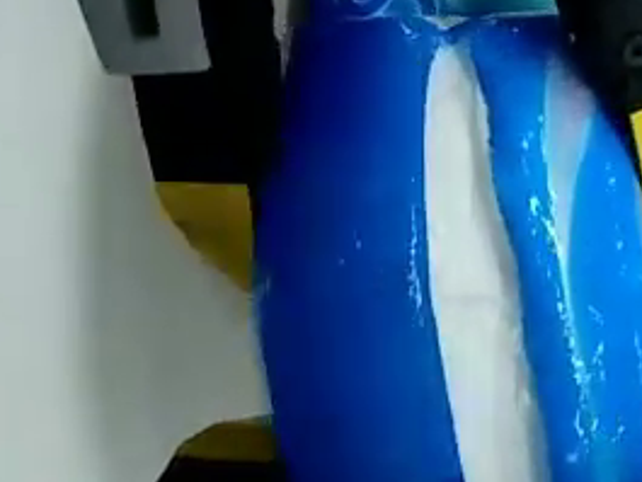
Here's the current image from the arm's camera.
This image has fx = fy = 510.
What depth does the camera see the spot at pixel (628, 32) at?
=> Roughly 0.065m.
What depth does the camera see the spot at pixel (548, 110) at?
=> Roughly 0.079m.
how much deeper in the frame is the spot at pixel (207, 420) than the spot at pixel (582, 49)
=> Roughly 0.089m.
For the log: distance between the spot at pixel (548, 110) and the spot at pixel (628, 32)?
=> Roughly 0.020m.
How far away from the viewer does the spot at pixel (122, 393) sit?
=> Roughly 0.170m.
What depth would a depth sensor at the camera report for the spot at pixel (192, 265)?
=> Roughly 0.172m.
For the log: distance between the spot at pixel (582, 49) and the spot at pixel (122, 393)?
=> Roughly 0.175m.
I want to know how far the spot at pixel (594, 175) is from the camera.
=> Roughly 0.077m.
